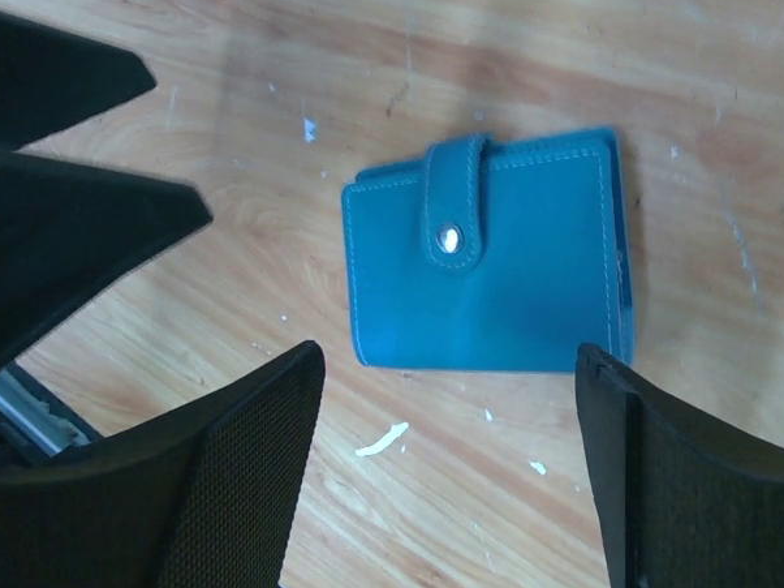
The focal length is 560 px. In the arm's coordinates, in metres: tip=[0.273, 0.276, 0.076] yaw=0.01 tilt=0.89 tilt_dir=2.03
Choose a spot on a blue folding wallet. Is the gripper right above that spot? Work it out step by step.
Blue folding wallet: pixel (486, 224)
Spot straight below the gripper: (513, 332)
Offset right in the image ≈ -0.009 m
Offset up in the image ≈ 0.035 m
Image right, in the arm's axes = (cos(yaw), sin(yaw)) = (cos(0.01), sin(0.01)) = (1.000, 0.010)
Image up, in the arm's axes = (-sin(yaw), cos(yaw)) = (-0.010, 1.000)
Move = offset right · image right + offset up · image up = -0.009 · (1.000, 0.010) + 0.035 · (-0.010, 1.000) = (-0.009, 0.035) m
Goal = tip + move = (0.273, 0.276) + (-0.009, 0.035) = (0.264, 0.311) m
Length of the move = √((-0.009)² + 0.035²) = 0.036 m
Lined up (within 0.02 m)? 0.036 ≥ 0.02, so no
